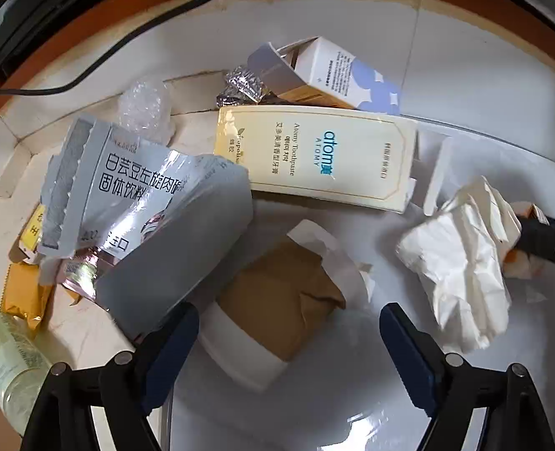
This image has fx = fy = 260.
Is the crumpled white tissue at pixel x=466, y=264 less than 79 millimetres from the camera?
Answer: No.
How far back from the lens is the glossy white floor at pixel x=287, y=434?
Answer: 102 millimetres.
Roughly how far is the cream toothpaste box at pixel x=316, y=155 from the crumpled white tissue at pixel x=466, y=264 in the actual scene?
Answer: 95 millimetres.
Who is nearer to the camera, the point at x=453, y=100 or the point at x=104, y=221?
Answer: The point at x=104, y=221.
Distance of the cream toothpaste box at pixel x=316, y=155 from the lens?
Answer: 128 millimetres.
